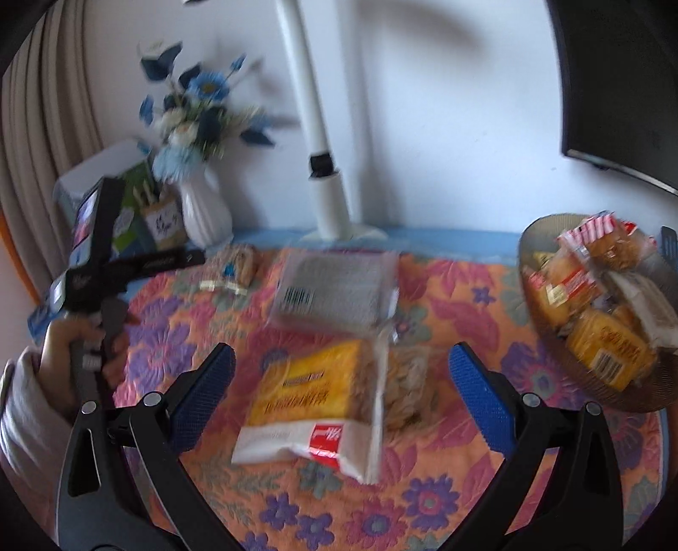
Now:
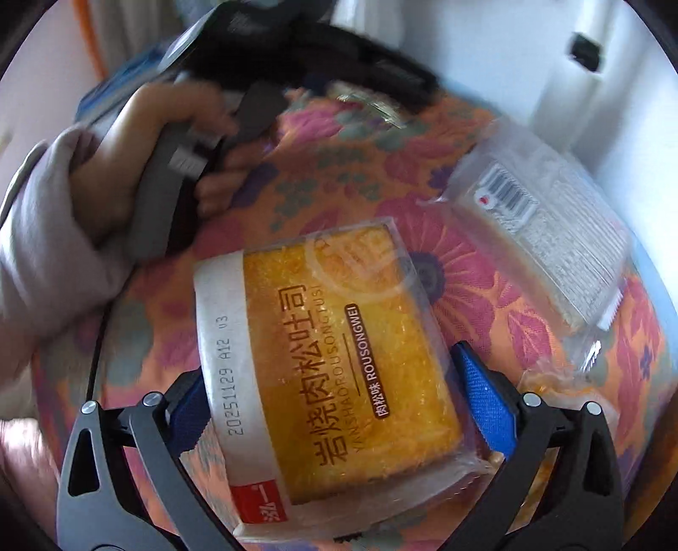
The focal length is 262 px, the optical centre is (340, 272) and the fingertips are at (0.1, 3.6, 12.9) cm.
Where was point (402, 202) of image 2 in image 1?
[257, 332]
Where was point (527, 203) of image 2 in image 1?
[308, 293]
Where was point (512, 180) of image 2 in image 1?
[296, 289]
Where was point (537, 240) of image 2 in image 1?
[321, 307]
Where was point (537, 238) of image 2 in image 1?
[320, 306]
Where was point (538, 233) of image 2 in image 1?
[320, 303]
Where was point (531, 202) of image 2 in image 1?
[310, 291]
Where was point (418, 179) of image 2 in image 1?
[262, 315]
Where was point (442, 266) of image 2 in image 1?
[285, 349]
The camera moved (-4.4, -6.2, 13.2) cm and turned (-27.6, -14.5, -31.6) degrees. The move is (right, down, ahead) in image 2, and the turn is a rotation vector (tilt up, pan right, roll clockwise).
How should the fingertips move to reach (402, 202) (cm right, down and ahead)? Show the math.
In image 1: (257, 332)
Lens distortion: too large to triangulate
Estimated depth ≈ 14.8 cm
Right of the camera ≈ 3.7 cm
Down from the camera ≈ -4.1 cm
Offset = (right, down, depth) - fingertips = (3.7, -4.1, 14.8) - (0.1, 3.6, 12.9) = (3.6, -7.7, 1.9) cm
Between the fingers? no
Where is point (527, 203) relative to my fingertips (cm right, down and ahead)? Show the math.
In image 1: (308, 293)
Lens distortion: too large to triangulate
Estimated depth ≈ 11.3 cm
Right of the camera ≈ 10.3 cm
Down from the camera ≈ -3.8 cm
Offset = (right, down, depth) - fingertips = (10.3, -3.8, 11.3) - (0.1, 3.6, 12.9) = (10.2, -7.4, -1.6) cm
Between the fingers? no
